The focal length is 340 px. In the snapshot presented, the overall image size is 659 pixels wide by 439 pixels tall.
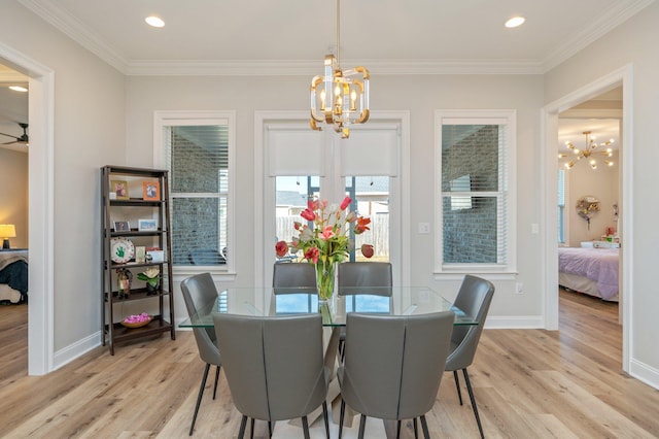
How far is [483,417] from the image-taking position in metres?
2.09

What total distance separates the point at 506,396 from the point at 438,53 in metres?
3.15

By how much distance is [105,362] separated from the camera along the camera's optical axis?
9.55 ft

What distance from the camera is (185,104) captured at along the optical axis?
3.72 metres

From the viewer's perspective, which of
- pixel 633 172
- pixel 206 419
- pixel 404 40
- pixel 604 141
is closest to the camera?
pixel 206 419

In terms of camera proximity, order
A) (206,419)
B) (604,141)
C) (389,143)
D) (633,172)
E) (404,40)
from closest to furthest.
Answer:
(206,419) < (633,172) < (404,40) < (389,143) < (604,141)

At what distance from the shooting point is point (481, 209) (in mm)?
3807

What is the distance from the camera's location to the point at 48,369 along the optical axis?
8.86ft

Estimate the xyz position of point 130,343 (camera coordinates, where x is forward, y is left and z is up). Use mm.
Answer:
(3293, 1956, -1218)

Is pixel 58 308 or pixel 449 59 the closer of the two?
pixel 58 308

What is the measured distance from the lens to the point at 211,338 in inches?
87.2

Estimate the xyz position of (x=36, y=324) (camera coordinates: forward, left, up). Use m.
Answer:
(2.68, 2.34, -0.83)

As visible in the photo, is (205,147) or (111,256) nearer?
(111,256)

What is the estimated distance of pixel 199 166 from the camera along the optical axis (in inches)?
150

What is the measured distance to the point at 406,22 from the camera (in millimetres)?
2877

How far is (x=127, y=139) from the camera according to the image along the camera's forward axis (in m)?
3.71

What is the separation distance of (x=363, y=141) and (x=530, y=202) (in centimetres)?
196

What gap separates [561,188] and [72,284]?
9510 mm

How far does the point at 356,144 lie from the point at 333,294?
2.01 metres

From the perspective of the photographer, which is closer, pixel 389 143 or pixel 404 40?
pixel 404 40

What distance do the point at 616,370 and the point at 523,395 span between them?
1026 millimetres

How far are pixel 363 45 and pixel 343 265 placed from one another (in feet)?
7.02

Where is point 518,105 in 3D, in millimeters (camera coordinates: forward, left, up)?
(3713, -2092, 1260)
